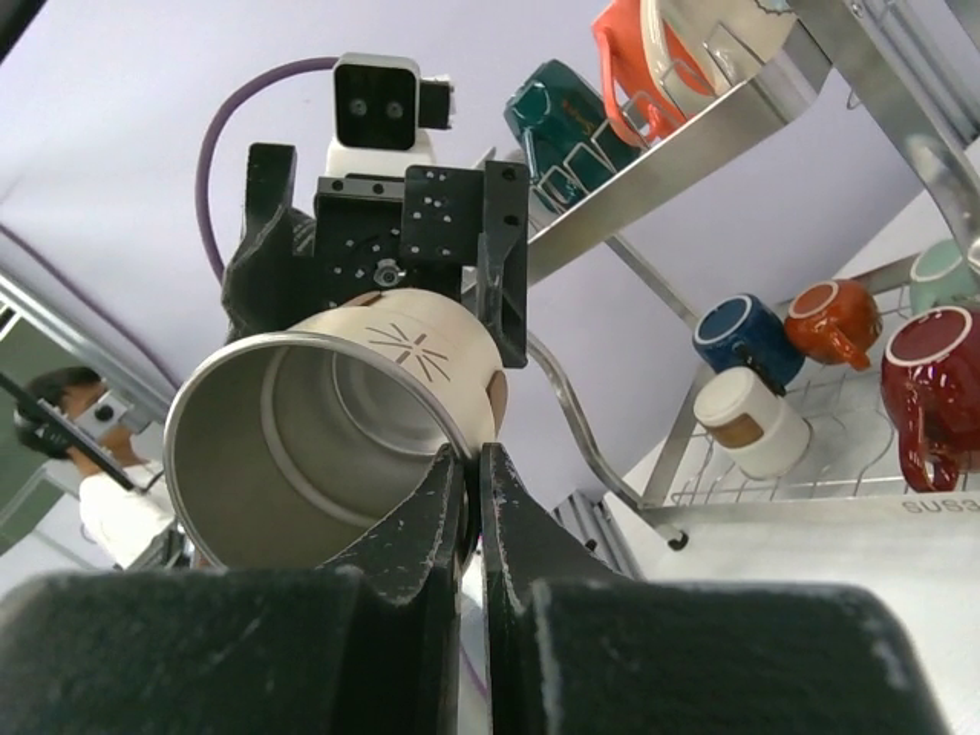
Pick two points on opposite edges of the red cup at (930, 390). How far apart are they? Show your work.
True size ≈ 12.6 cm
Edge pixels: (930, 311), (930, 490)
Apparent size = 490 − 311 = 179 px
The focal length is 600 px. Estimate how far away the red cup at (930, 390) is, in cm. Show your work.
Depth = focal length × true size ÷ apparent size = 600 × 12.6 ÷ 179 = 42.2 cm
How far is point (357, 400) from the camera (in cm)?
18.4
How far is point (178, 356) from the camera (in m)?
0.829
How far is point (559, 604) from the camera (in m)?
0.033
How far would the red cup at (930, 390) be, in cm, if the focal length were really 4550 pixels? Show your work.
Depth = focal length × true size ÷ apparent size = 4550 × 12.6 ÷ 179 = 320.3 cm
